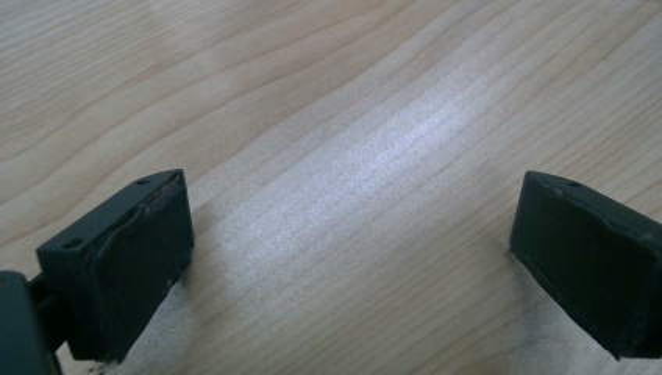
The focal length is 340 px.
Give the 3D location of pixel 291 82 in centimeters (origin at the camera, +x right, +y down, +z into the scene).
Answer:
(-1.4, -3.7, 12.0)

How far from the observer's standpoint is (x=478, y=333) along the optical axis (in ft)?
0.30

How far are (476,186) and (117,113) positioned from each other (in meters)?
0.12

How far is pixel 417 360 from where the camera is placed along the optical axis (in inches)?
3.53

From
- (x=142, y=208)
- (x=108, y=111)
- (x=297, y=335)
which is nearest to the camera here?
(x=142, y=208)

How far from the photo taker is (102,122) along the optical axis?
0.366 feet

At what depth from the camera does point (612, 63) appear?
12.8cm

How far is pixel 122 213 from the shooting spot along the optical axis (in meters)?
0.06

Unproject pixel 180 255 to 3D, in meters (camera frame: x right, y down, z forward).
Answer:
(-0.038, 0.017, 0.084)

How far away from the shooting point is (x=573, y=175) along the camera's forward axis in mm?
110

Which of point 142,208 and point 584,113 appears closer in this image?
point 142,208

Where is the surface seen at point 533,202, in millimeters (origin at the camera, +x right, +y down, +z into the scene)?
(49, 4, 81)

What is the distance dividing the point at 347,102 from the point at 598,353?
0.10 metres

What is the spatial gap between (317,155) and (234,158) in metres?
0.03

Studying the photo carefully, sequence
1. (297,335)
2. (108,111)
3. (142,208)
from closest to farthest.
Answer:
(142,208) → (297,335) → (108,111)

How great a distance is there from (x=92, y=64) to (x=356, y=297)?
0.12 m

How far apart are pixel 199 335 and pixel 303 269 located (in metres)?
0.03

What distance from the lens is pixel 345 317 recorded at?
93 mm

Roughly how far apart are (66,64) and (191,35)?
0.04 m

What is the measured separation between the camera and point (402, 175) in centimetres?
10.8

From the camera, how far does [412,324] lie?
0.304 ft

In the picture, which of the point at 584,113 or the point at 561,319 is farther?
the point at 584,113

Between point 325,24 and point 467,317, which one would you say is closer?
point 467,317
